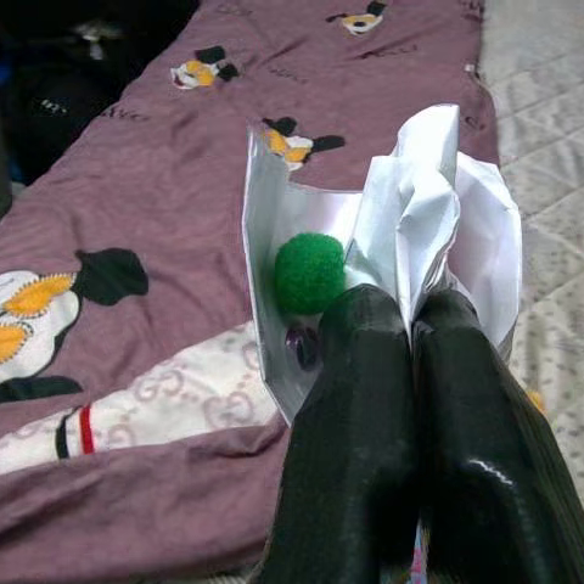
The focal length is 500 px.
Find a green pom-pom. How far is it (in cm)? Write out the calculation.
Pixel: (309, 262)
Endpoints: (309, 232), (309, 314)
Size in the image = 314 - 232 = 82 px
Actual size ≈ 1.7 cm
Depth = focal length × actual size / size in the image = 500 × 1.7 / 82 = 10.4 cm
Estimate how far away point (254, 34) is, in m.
0.993
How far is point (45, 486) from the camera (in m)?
0.346
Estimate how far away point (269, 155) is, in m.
0.101
